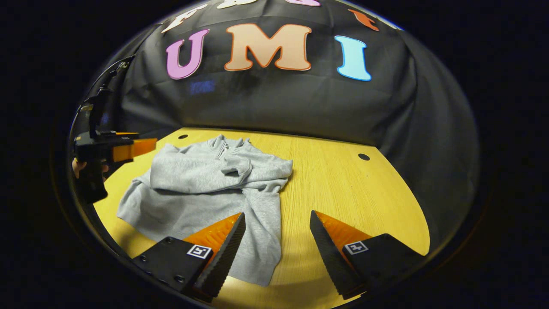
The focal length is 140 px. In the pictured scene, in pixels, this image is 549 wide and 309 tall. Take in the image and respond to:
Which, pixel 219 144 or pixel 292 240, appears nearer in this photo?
pixel 292 240

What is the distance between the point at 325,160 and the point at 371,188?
0.638 feet

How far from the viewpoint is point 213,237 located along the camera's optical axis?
0.086m

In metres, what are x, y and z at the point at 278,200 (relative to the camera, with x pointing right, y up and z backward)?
(0.007, -0.096, -0.262)

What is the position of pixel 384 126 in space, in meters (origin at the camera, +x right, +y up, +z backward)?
(0.566, 0.185, -0.530)

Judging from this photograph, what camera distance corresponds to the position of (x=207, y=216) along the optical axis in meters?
0.220

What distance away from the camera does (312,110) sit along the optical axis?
1.817 ft

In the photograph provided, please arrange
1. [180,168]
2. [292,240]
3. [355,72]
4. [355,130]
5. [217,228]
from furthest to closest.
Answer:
[355,130] → [355,72] → [180,168] → [292,240] → [217,228]

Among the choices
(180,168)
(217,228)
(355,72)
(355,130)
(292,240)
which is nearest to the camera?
(217,228)

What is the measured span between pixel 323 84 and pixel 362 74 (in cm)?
22.3

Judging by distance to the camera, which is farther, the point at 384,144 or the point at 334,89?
the point at 384,144

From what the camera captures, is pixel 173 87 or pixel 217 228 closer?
pixel 217 228

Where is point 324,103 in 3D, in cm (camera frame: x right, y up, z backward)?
(21.6, 26.8, -52.6)

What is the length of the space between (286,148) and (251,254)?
424mm

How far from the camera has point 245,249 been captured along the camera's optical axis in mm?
165

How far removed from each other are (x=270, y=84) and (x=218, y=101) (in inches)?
10.26

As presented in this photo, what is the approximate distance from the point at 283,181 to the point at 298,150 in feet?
0.740

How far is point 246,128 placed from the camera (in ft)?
2.158

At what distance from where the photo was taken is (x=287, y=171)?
32.7cm

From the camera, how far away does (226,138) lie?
58.4 cm

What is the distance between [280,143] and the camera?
0.553 metres

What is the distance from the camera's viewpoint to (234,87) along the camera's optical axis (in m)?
0.523

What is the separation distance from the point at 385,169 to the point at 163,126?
3.774ft
